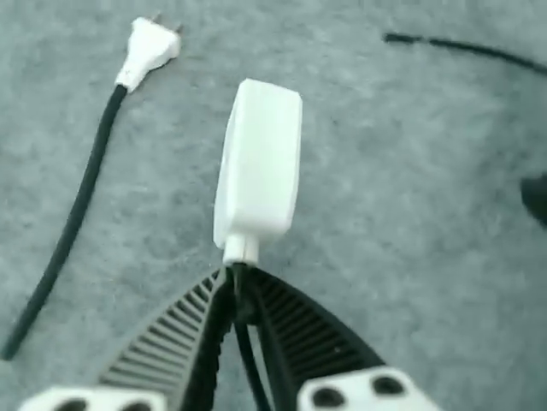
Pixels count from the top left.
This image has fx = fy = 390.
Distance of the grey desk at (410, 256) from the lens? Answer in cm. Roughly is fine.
It's about 20 centimeters away.
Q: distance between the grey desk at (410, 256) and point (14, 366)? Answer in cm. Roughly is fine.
They're about 19 centimeters apart.
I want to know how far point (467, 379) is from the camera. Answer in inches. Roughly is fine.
Looks like 8 inches.
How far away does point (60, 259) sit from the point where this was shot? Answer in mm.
It's 167 millimeters away.
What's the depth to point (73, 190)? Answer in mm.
Depth: 174 millimeters.
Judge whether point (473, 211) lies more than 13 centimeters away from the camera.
yes
